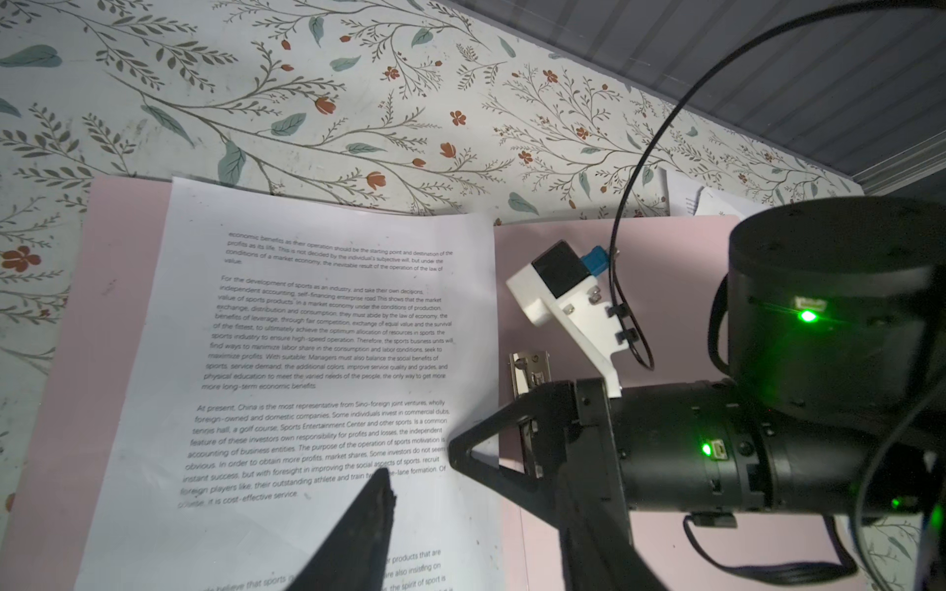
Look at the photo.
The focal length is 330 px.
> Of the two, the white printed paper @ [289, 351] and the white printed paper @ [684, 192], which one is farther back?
the white printed paper @ [684, 192]
